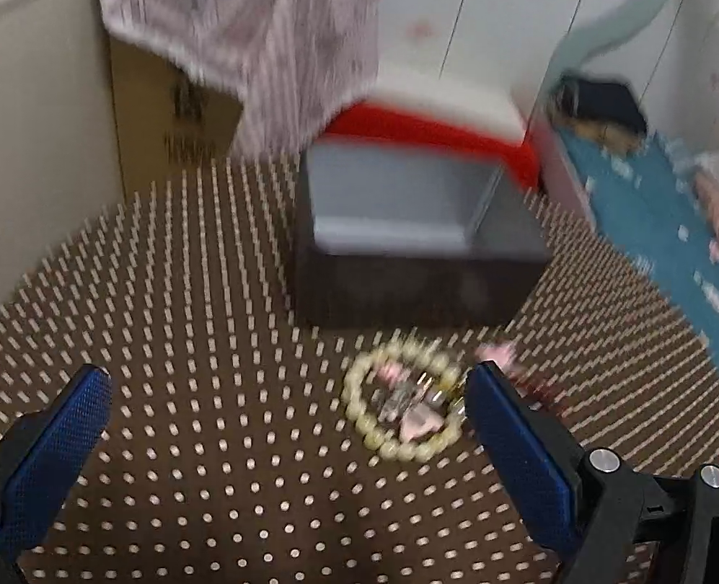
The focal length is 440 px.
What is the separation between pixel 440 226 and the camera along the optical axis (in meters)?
0.334

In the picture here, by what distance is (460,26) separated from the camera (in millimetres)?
1330

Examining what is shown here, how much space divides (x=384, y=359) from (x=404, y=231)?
4.48 inches

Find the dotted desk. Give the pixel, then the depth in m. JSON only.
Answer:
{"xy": [219, 518], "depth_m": 0.176}

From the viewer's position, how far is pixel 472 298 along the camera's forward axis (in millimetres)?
254

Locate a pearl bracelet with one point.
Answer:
[399, 413]

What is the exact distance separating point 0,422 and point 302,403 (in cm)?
16.2

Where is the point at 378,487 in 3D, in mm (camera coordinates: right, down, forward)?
(12, 96, 205)

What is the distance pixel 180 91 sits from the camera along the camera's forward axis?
87.5 cm

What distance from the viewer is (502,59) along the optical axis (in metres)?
1.397

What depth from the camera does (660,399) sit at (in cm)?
27.4

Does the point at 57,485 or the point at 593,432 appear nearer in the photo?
the point at 57,485

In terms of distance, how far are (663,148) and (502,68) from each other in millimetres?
756

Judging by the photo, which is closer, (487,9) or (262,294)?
(262,294)

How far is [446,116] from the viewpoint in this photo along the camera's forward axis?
50.37 inches

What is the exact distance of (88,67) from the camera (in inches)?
30.18

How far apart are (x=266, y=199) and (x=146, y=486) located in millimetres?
221

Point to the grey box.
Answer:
[417, 244]

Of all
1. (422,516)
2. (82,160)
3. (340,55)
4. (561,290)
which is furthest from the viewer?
(340,55)

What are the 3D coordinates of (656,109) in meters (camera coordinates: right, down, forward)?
(1.224, -0.665, 1.385)
